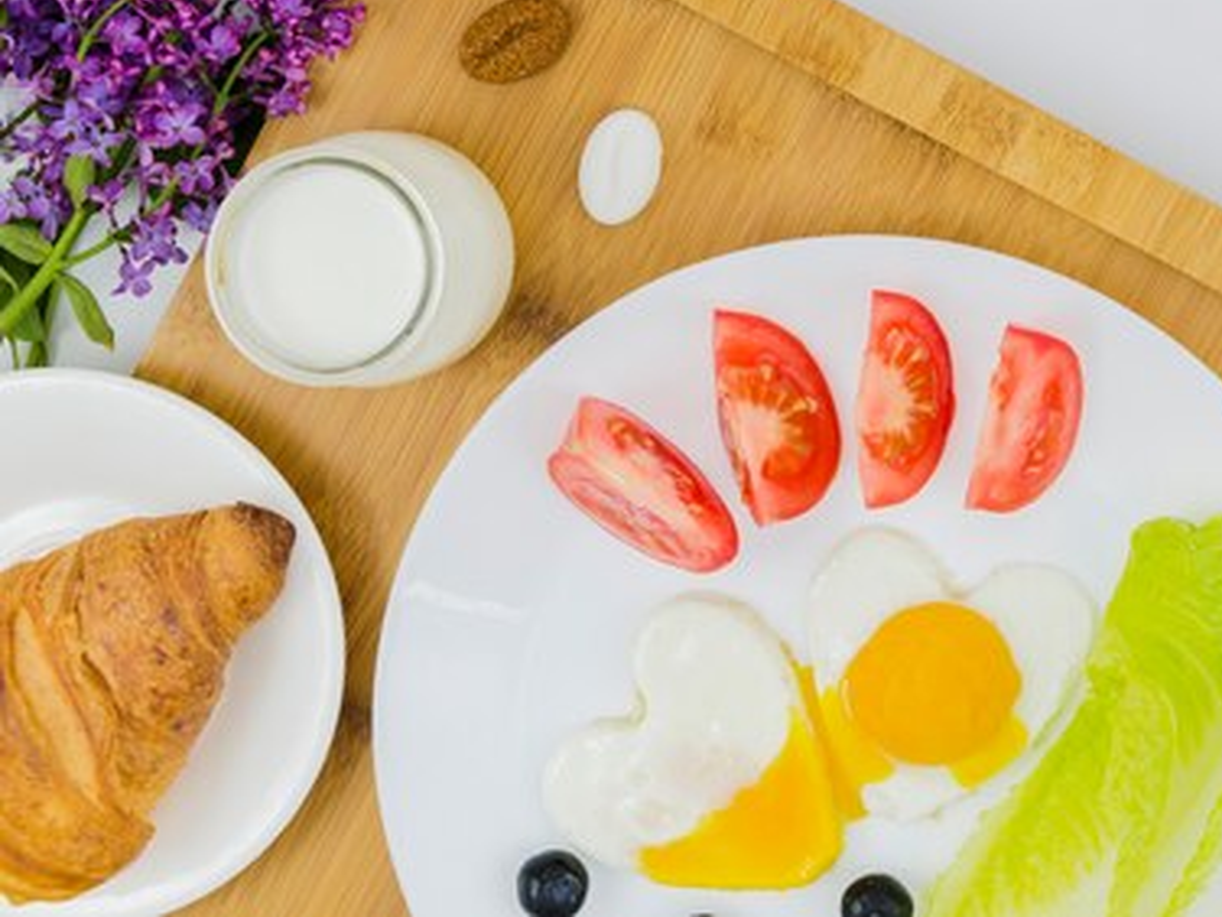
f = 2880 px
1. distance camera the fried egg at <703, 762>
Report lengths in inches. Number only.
27.9
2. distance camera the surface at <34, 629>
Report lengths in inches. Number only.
27.1
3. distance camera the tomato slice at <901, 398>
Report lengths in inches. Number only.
27.4
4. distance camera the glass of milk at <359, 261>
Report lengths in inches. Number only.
26.1
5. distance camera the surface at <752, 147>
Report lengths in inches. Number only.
28.5
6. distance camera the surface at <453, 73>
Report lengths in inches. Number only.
28.4
